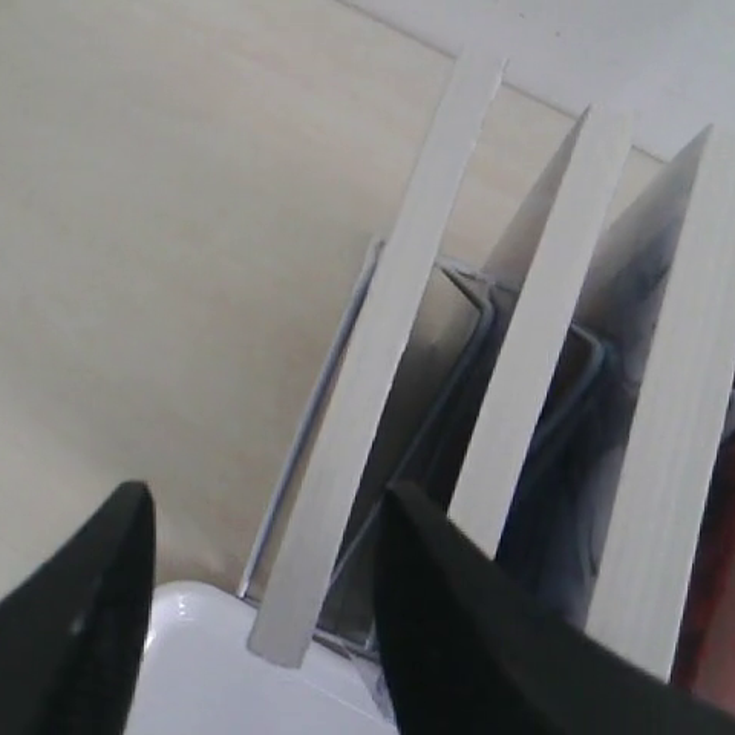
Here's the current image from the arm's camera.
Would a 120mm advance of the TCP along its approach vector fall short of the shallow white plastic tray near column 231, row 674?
yes
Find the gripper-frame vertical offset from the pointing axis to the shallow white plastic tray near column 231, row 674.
183mm down
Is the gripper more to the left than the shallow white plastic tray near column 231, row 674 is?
no
